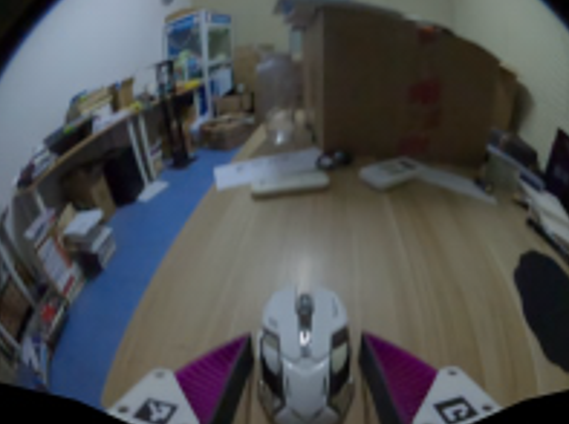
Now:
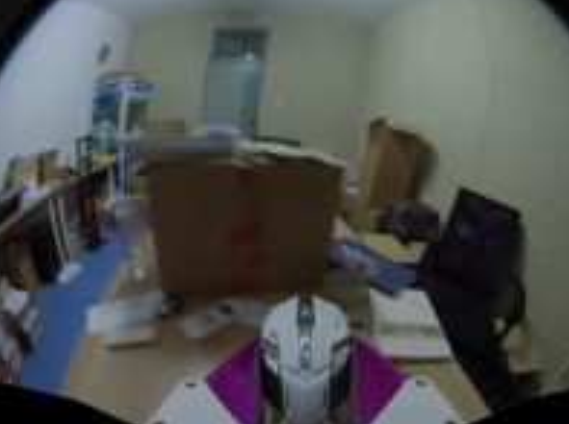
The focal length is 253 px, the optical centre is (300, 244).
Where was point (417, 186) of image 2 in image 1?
[516, 121]
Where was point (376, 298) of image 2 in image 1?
[528, 189]
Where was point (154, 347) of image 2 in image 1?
[327, 193]
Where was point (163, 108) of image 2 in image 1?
[246, 36]
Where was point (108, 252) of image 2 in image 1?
[198, 168]
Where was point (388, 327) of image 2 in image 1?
[546, 211]
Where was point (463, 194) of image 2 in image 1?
[561, 136]
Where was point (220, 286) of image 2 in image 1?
[392, 145]
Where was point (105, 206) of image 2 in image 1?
[192, 126]
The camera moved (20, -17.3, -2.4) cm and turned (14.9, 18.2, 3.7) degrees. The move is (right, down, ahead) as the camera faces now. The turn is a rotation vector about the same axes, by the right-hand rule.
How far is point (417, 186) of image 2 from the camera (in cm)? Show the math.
In image 1: (516, 121)
Lens distortion: too large to triangulate
Depth by eye: about 222.5 cm
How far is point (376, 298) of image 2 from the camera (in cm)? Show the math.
In image 1: (528, 189)
Lens distortion: too large to triangulate
Depth by eye: about 60.3 cm
